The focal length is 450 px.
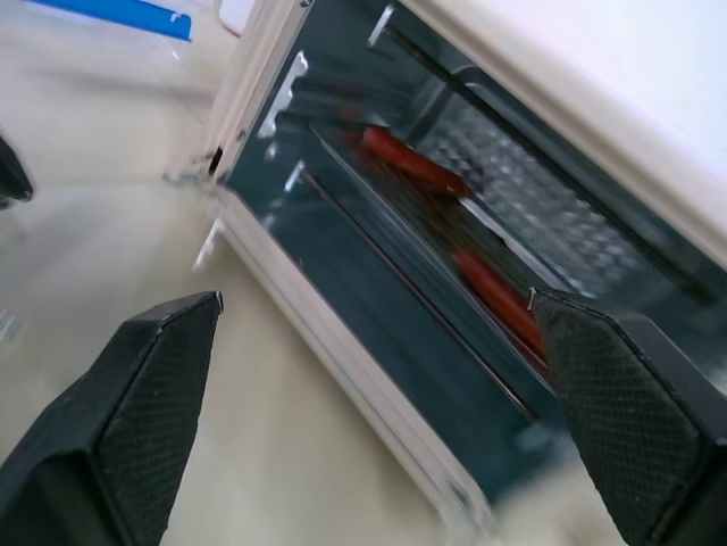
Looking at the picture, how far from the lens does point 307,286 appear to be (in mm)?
271

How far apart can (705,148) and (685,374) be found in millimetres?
131

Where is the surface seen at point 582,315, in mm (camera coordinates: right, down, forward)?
(41, 8, 82)

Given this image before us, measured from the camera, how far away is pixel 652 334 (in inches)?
2.86

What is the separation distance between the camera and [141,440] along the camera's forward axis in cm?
6.5

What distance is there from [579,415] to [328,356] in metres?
0.191

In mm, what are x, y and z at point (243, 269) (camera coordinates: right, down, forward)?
(-82, -3, 322)

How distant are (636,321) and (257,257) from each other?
23.0cm

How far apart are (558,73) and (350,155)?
20.2 centimetres

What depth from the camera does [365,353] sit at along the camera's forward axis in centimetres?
25.9

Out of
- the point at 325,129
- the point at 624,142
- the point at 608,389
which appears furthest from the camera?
the point at 325,129

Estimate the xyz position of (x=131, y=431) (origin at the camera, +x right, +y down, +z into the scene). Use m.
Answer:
(-0.032, 0.022, 0.063)

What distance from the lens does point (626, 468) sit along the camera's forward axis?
6.9cm

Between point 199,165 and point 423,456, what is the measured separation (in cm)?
21.4

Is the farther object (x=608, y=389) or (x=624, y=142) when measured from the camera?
(x=624, y=142)

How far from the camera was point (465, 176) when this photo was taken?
443 millimetres

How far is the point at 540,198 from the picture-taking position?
0.433 meters

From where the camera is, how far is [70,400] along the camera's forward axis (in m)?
0.062

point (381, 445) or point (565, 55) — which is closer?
point (565, 55)

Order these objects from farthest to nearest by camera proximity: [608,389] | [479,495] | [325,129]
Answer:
[325,129] → [479,495] → [608,389]

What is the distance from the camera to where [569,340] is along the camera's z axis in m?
0.086

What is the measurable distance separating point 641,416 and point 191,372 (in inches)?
2.98
